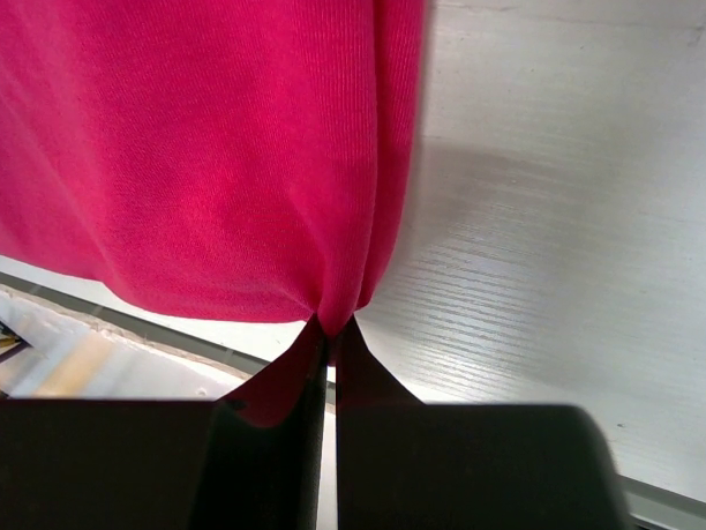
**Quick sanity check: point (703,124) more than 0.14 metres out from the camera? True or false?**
False

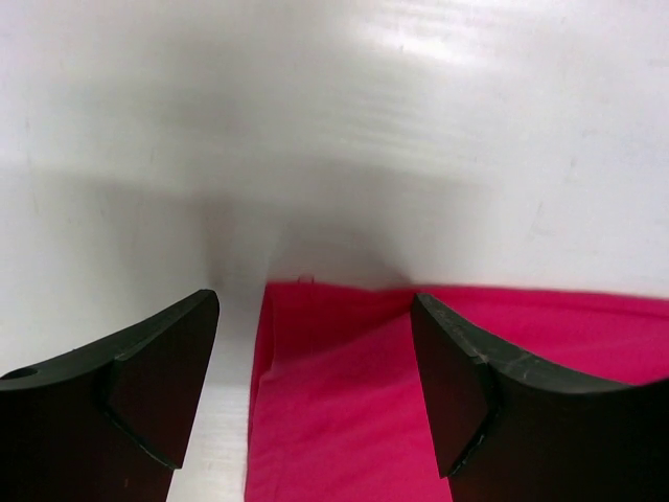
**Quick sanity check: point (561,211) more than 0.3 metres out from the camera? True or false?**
False

